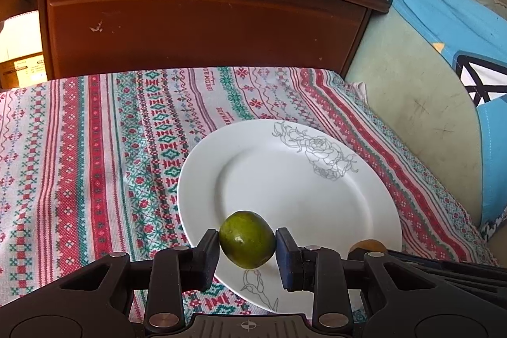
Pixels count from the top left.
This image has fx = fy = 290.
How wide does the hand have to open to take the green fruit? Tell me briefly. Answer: Probably around 0.030 meters.
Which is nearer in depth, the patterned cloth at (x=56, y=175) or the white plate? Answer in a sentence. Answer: The closer one is the patterned cloth.
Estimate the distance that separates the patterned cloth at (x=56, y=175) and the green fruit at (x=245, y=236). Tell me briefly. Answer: About 0.187 meters.
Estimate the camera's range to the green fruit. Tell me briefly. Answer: Roughly 0.139 meters.
